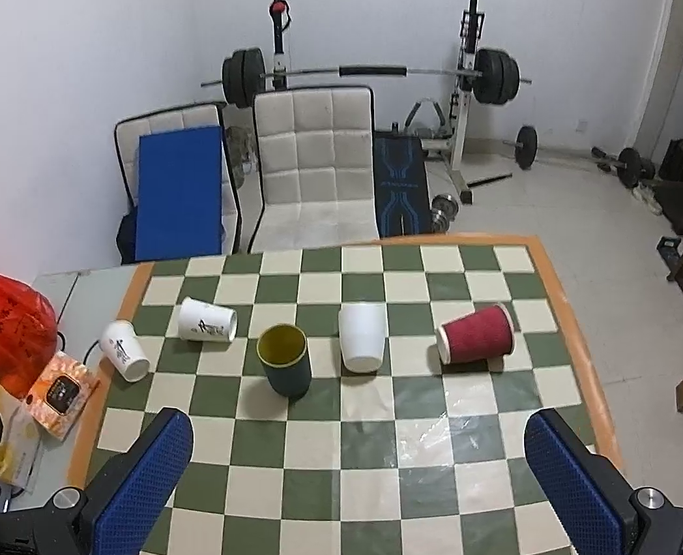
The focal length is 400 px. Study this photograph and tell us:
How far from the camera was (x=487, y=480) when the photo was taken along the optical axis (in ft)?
1.615

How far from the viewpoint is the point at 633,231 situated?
203.3 cm

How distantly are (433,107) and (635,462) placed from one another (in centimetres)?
220.2

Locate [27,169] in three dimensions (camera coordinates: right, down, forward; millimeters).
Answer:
(-803, -286, 766)

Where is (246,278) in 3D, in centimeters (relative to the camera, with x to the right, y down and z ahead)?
(-18.9, 0.2, 78.6)

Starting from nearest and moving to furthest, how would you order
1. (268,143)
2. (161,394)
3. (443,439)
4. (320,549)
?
(320,549) < (443,439) < (161,394) < (268,143)

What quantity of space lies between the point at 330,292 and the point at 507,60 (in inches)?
69.48

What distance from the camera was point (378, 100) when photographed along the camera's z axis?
2.302 m

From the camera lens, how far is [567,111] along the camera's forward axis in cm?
234.3

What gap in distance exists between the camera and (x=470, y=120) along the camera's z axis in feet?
7.974

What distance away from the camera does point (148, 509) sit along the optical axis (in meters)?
0.078

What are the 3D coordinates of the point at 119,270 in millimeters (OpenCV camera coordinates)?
(-510, -21, 822)

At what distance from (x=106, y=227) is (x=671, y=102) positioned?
3.668 metres

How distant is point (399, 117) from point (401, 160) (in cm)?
46.4

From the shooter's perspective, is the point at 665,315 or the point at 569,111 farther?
the point at 569,111

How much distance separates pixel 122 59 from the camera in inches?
46.15

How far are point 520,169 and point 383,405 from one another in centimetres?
240.5

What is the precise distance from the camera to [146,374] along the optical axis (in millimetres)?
634

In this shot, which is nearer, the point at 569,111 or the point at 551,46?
the point at 551,46

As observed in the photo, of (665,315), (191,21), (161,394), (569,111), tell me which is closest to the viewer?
(161,394)

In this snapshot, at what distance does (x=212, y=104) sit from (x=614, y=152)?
2961 mm

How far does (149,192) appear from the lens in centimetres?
121.4

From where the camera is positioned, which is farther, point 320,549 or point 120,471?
point 320,549
